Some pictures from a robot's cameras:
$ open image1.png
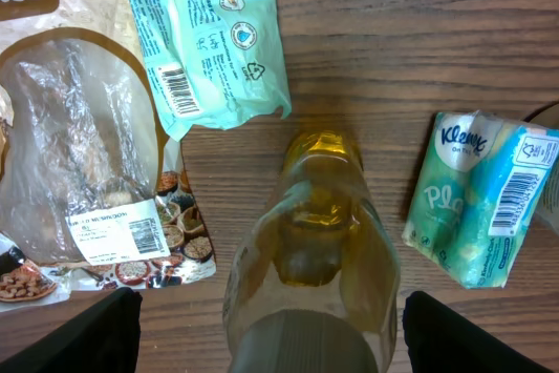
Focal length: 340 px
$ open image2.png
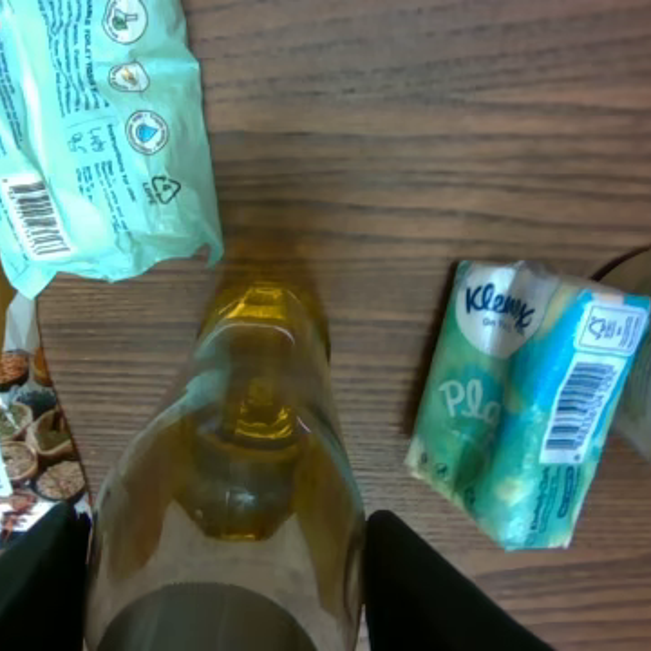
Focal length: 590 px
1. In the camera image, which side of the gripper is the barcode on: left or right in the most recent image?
right
